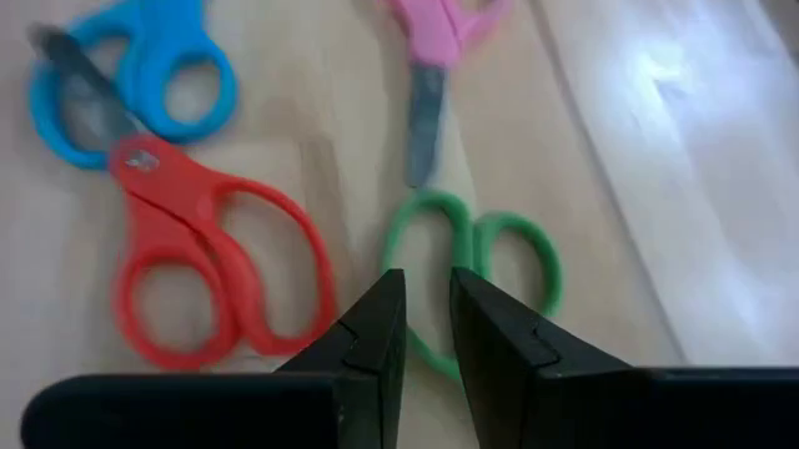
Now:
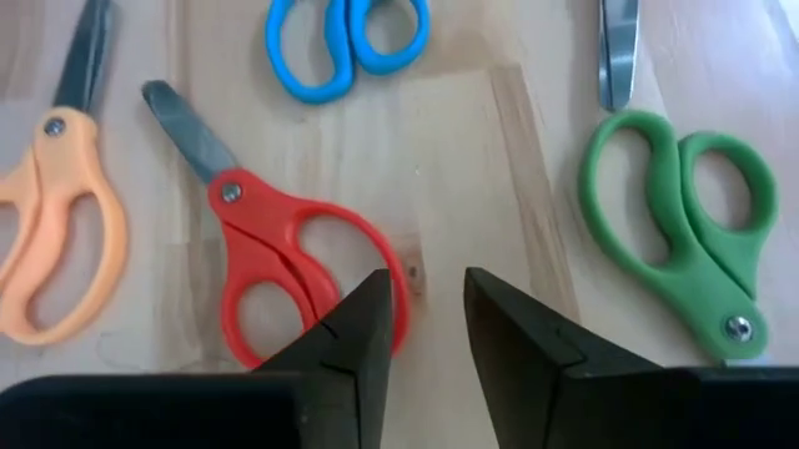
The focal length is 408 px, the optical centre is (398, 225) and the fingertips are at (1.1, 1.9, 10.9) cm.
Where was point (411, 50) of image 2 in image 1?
[212, 119]
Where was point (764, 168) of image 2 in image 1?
[552, 249]
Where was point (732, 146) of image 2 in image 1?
[525, 225]
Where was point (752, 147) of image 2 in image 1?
[541, 229]
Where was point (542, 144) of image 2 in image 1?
[348, 215]
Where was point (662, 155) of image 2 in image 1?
[461, 234]
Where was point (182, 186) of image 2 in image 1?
out of view
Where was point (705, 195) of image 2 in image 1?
[504, 272]
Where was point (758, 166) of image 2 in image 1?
[547, 246]
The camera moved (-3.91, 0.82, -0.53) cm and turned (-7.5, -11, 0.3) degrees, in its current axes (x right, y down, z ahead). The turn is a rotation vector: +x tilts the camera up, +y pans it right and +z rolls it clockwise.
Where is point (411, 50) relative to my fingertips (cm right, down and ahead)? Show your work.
Match in image 1: (212, 119)
Lens distortion: small
With the camera's turn undone = (212, 119) rotated by (7.5, 11, -0.3) degrees = (294, 70)
Shift in x = 294 - 411 = -117 px
Pixels from centre = 294 - 398 = -104 px
Depth = (focal length * move right - pixels from centre * move ahead) / shift = (408 * (-3.91) - (-104) * (-0.53)) / (-117) = (-1595.28 - 55.12) / (-117) = -1650.4 / (-117) = 14.1 cm
Right of the camera = (x - centre x) * depth / focal length = (411 - 398) * 14.1 / 408 = 0.4 cm
Down from the camera = (y - centre y) * depth / focal length = (50 - 225) * 14.1 / 408 = -6.0 cm
From the fingertips = (right, down, depth) - fingertips = (0.4, -6.0, 14.1) - (1.1, 1.9, 10.9) = (-0.7, -7.9, 3.2) cm
Between the fingers? no
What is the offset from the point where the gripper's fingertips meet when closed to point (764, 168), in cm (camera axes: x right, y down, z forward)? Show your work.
Match in image 1: (552, 249)
Lens distortion: small
With the camera's turn undone = (552, 249) rotated by (7.5, 11, -0.3) degrees = (650, 194)
Shift in x = 650 - 764 = -114 px
Pixels from centre = 650 - 398 = 252 px
Depth = (focal length * move right - pixels from centre * move ahead) / shift = (408 * (-3.91) - 252 * (-0.53)) / (-114) = (-1595.28 - (-133.56)) / (-114) = -1461.72 / (-114) = 12.8 cm
Right of the camera ~ 11.7 cm
Down from the camera ~ -1.8 cm
From the fingertips = (right, down, depth) - fingertips = (11.7, -1.8, 12.8) - (1.1, 1.9, 10.9) = (10.6, -3.7, 1.9) cm
Between the fingers? no
